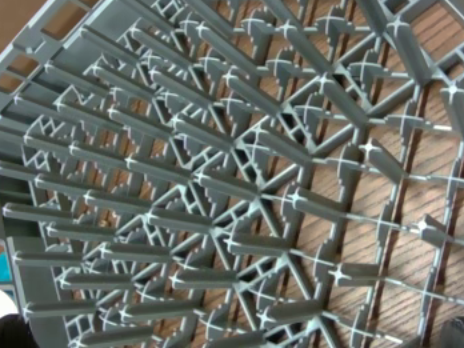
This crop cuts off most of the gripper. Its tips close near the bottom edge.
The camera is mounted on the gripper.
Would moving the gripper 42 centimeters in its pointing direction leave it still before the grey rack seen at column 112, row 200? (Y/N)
N
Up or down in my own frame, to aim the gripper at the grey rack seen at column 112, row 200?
down
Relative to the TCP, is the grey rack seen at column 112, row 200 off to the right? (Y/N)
N
